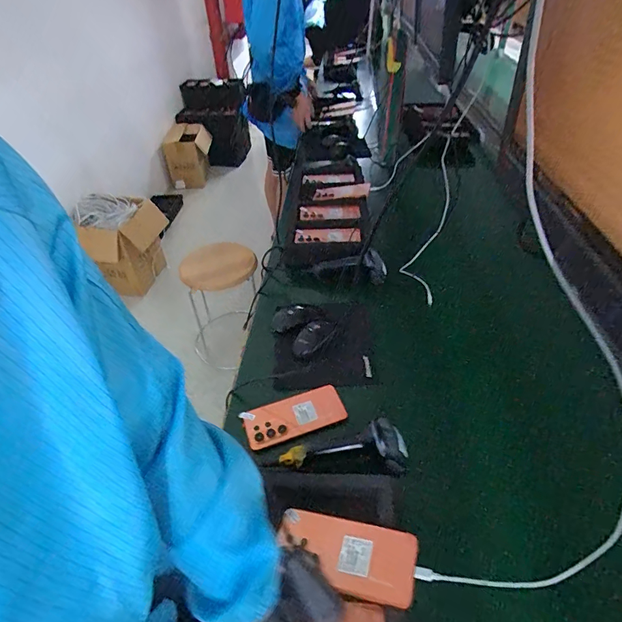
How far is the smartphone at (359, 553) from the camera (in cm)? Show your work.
Opposite edges: (284, 523), (418, 552)
True span across the view ≈ 16.3 cm
Apparent span = √((418 - 284)² + (552 - 523)²) = 137 px
Focal length ≈ 400 px
Distance from the camera = focal length · true span / apparent span = 400 · 16.3 / 137 = 47.6 cm
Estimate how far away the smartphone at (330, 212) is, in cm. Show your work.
Opposite edges: (299, 213), (360, 212)
True span across the view ≈ 16.8 cm
Apparent span = √((360 - 299)² + (213 - 212)²) = 61 px
Distance from the camera = focal length · true span / apparent span = 400 · 16.8 / 61 = 110.2 cm
